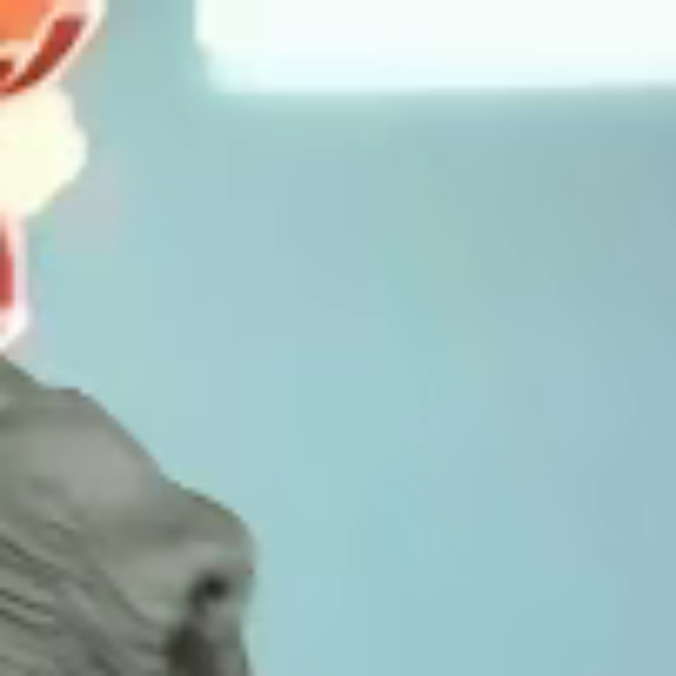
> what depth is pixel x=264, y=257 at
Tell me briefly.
The depth is 17.4 inches.
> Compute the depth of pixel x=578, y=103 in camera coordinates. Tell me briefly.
Pixel x=578, y=103 sits about 17.5 inches away.
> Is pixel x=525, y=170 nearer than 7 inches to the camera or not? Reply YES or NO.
NO.
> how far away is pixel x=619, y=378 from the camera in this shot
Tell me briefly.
17.1 inches.
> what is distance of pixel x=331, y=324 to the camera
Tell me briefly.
The depth is 17.3 inches.
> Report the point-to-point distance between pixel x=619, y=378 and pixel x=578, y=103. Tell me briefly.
Straight line: 3.0 inches.
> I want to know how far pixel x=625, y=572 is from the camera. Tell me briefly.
I'd estimate 16.8 inches.
